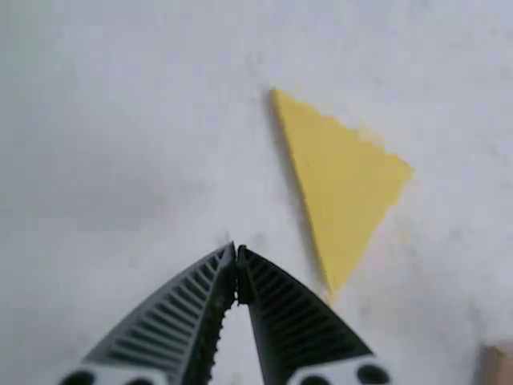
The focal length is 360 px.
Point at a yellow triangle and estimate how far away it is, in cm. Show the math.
Pixel: (345, 183)
Opposite edges: (300, 196), (408, 163)
Apparent span = sqrt((408 - 300)**2 + (196 - 163)**2) = 113 px
Physical span ~ 5.0 cm
Depth = focal length * physical span / apparent span = 360 * 5.0 / 113 = 15.9 cm
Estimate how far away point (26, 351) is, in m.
0.190
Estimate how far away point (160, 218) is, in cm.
17.2
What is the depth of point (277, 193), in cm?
16.7
